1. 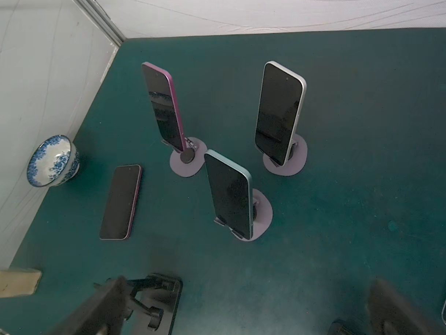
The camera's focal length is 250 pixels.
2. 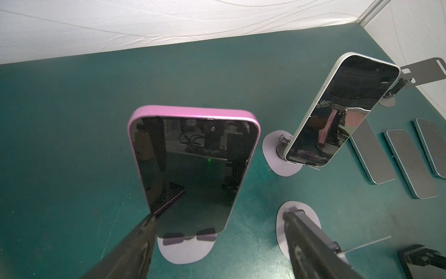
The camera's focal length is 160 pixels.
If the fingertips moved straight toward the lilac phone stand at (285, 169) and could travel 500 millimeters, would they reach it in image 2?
yes
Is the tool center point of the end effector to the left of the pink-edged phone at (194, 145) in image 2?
no
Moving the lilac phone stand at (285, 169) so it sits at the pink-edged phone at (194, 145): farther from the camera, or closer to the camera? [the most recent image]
closer
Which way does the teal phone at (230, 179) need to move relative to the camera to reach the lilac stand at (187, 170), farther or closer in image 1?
farther
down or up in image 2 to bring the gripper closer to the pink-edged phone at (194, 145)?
up
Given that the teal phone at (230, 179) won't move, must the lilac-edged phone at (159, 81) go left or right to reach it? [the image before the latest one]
right
